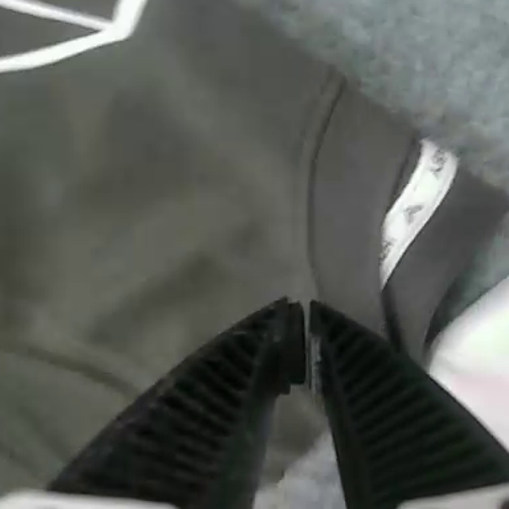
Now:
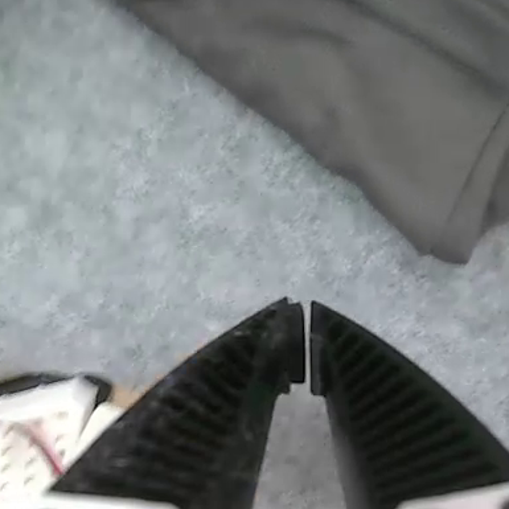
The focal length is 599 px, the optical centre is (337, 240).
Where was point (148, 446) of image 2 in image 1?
on the gripper
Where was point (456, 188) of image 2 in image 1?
hidden
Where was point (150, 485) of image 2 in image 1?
on the gripper
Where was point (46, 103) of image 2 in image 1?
out of view
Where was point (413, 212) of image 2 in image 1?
hidden
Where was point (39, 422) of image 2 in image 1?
out of view
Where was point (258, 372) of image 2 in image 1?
on the gripper
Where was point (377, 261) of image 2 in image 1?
hidden
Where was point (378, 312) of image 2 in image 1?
hidden
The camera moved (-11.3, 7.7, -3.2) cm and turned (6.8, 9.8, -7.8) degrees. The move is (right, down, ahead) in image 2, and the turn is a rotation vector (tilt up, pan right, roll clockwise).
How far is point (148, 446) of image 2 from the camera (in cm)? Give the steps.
In image 1: it moves with the camera, so can't triangulate
Depth ≈ 8.9 cm
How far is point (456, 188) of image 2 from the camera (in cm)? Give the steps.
In image 1: hidden, so can't triangulate
Depth ≈ 21.9 cm
